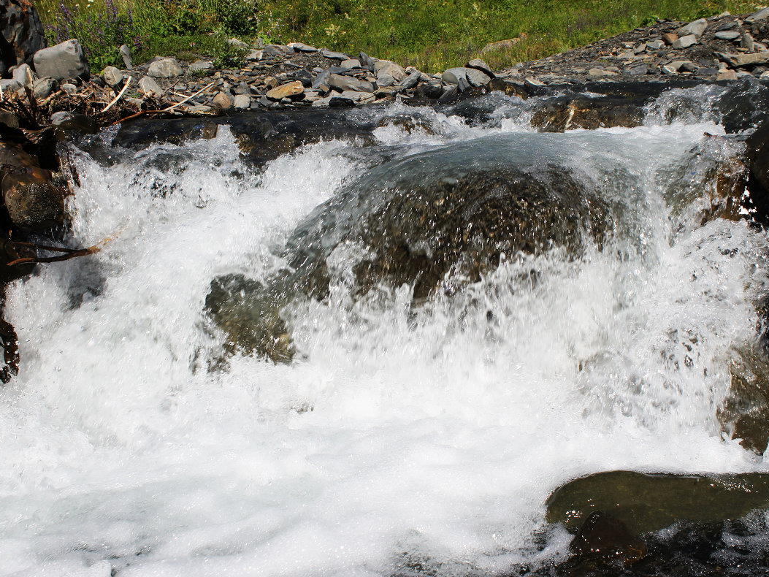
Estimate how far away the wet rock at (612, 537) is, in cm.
245.1
